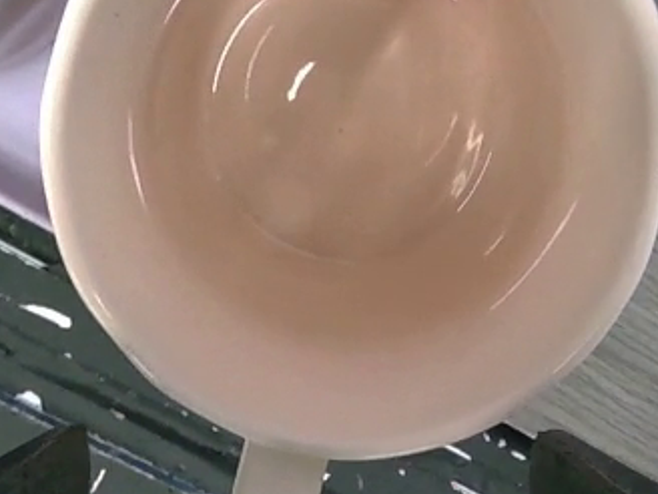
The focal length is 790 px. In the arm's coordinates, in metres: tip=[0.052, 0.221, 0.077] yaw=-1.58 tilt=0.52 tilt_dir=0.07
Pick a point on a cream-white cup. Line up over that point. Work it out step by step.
Cream-white cup: pixel (309, 408)
Going straight down, the gripper lands at: (306, 446)
Gap right in the picture: about 0.001 m
Gap up in the picture: about 0.014 m
Picture right, in the arm's axes = (cos(yaw), sin(yaw)) = (cos(-1.58), sin(-1.58)) = (-0.009, -1.000)
Picture up, in the arm's axes = (-sin(yaw), cos(yaw)) = (1.000, -0.009)
Move = gap right * picture right + gap up * picture up = 0.001 * (-0.009, -1.000) + 0.014 * (1.000, -0.009) = (0.014, -0.001) m
Goal = tip + move = (0.052, 0.221) + (0.014, -0.001) = (0.066, 0.220) m
Distance to move = sqrt(0.014^2 + (-0.001)^2) = 0.014 m
Already lined up (within 0.02 m)? 0.014 < 0.02, so yes
